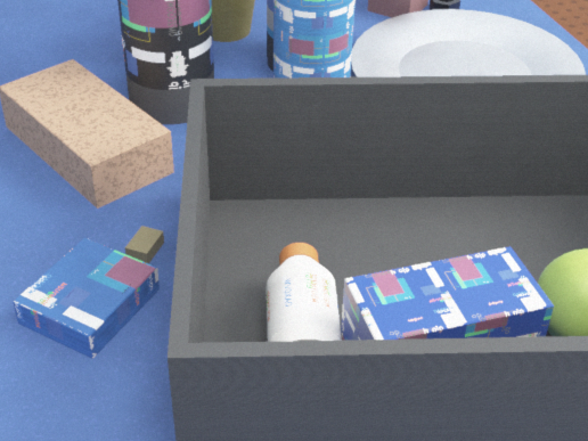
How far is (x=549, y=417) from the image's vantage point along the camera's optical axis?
0.56 meters

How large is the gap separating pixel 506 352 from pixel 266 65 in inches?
21.89

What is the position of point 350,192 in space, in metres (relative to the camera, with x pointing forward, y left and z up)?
(0.806, -0.050, 0.025)

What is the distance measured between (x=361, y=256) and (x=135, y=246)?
0.608 feet

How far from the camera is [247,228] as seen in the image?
0.78 metres

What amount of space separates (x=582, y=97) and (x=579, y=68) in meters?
0.23

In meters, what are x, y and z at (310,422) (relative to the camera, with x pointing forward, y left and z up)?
(0.549, -0.010, -0.121)

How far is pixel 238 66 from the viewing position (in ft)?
3.25

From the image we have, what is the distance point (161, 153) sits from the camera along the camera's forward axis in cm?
81.6

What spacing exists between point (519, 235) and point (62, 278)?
377mm

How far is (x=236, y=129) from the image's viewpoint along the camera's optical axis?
75.8cm

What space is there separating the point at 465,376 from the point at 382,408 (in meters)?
0.05

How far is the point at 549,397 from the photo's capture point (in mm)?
543

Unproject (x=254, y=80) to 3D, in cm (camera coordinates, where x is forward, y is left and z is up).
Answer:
(73.8, 3.2, 11.3)

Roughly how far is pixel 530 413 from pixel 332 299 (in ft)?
0.54

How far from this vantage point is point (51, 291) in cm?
68.2

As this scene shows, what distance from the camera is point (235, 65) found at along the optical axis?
3.256 ft

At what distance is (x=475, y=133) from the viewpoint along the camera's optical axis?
30.39 inches
